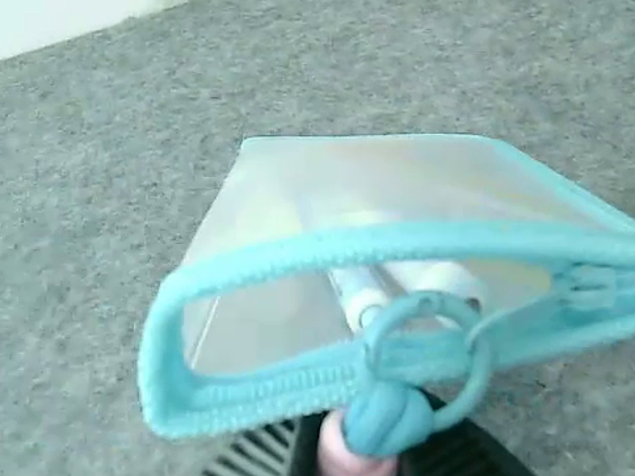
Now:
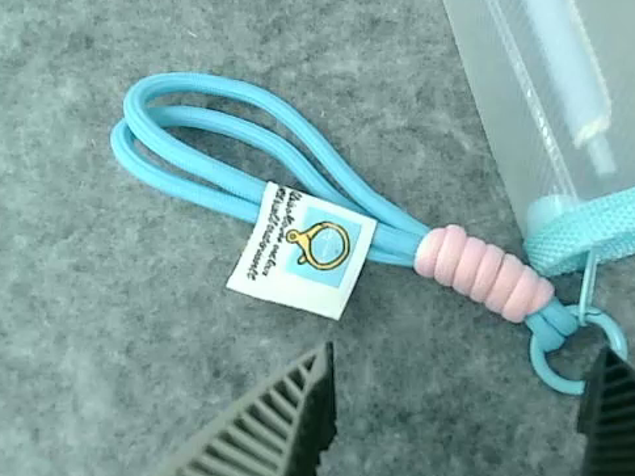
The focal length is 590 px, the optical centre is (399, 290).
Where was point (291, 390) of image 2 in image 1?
on the gripper
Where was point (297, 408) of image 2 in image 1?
on the gripper
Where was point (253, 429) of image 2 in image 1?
on the gripper
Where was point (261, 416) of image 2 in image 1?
on the gripper
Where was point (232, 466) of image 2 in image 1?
on the gripper
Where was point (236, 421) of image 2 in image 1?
on the gripper
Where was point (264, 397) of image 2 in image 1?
on the gripper
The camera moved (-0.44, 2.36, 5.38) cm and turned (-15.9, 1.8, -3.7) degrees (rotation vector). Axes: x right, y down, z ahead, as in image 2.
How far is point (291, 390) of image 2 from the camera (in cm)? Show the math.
Match in image 1: it moves with the camera, so can't triangulate
Estimated depth ≈ 11.7 cm
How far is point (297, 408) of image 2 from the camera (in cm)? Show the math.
Match in image 1: it moves with the camera, so can't triangulate
Estimated depth ≈ 11.2 cm
